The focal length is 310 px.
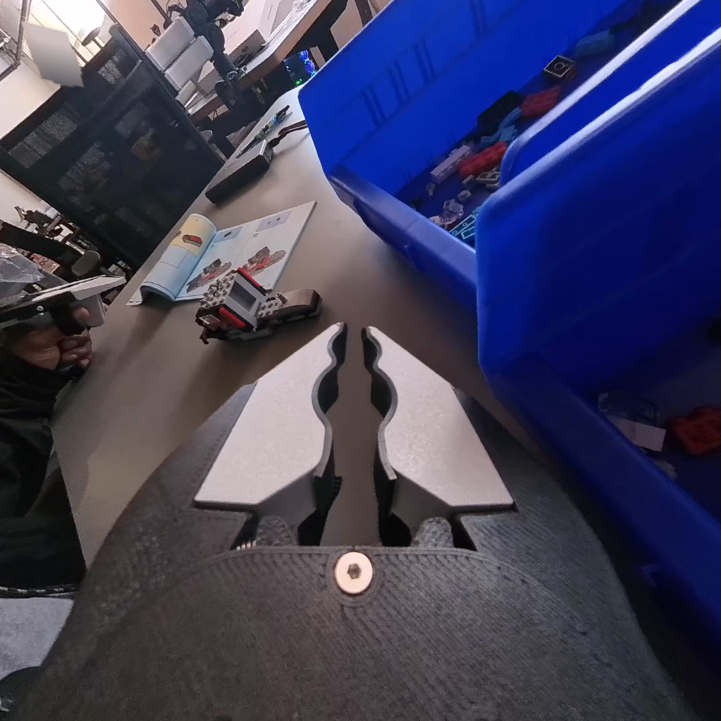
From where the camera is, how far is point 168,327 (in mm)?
386

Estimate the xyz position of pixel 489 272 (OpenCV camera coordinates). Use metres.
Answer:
(0.033, -0.023, 0.082)

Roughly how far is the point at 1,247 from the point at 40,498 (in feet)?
5.472

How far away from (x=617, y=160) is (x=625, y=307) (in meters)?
0.053

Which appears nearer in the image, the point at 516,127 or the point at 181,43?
the point at 516,127

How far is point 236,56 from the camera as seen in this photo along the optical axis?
121.8 centimetres

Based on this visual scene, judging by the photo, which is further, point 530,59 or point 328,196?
point 328,196

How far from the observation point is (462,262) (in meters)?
0.136

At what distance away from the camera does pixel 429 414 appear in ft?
0.286

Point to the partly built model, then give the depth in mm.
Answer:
(256,311), 265 mm

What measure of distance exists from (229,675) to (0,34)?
26.500 feet

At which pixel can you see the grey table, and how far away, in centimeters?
(151, 408), 31.1 centimeters

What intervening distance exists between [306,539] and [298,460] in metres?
0.116

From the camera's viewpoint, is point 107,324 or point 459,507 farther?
point 107,324

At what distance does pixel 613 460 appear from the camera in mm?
81

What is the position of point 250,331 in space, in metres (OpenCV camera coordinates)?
(-0.092, -0.025, 0.260)

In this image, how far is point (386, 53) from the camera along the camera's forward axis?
0.217 metres

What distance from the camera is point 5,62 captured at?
4348 mm

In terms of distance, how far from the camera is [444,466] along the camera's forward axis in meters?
0.073
